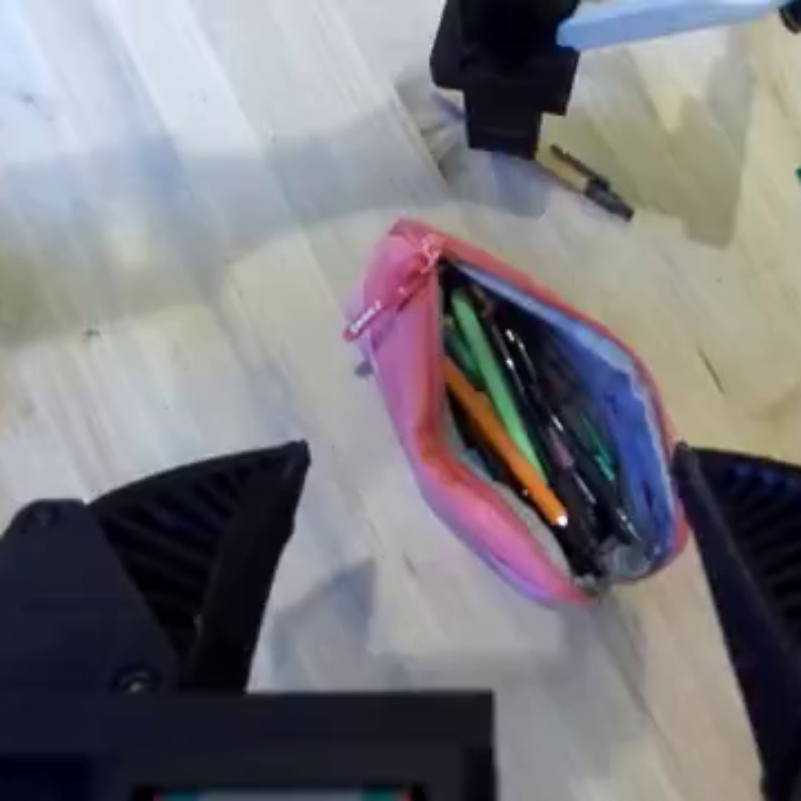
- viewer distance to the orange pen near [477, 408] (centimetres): 42.2
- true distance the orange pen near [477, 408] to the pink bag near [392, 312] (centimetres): 6.7
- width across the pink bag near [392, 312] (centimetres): 11.8
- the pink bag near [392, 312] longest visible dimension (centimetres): 21.3
